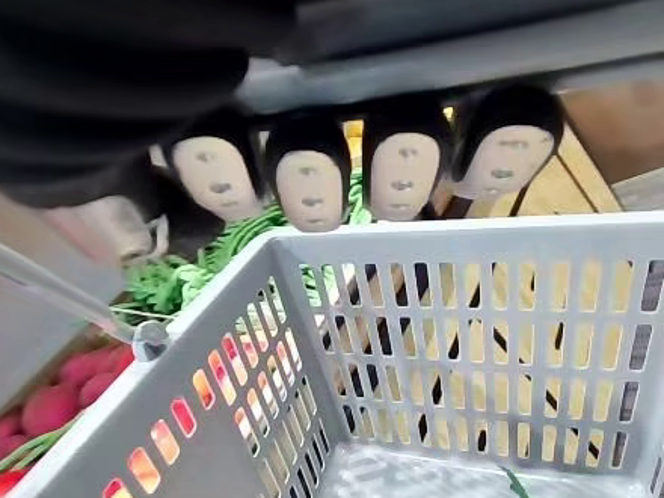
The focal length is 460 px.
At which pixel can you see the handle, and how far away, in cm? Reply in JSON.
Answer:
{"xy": [522, 21], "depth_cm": 6.0}

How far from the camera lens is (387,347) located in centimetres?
41.0

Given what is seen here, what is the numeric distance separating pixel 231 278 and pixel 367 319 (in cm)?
9.5

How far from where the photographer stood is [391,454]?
0.341 m

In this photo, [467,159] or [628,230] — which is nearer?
[467,159]

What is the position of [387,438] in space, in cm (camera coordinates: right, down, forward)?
(4.0, 13.8, 34.2)

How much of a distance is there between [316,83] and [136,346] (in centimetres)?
18.2

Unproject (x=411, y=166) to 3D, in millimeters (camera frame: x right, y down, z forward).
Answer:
(14, -15, 82)

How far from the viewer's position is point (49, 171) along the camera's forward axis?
65 mm

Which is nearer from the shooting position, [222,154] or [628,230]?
[222,154]

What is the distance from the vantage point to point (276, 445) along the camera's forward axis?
285mm

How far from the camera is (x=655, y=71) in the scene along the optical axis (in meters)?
0.067

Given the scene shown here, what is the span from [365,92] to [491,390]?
28.0 cm

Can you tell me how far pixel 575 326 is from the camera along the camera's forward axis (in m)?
0.260

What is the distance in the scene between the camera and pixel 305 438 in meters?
0.318

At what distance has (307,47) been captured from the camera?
0.066m

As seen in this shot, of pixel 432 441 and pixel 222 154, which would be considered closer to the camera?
pixel 222 154

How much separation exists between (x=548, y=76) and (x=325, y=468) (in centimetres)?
32.9
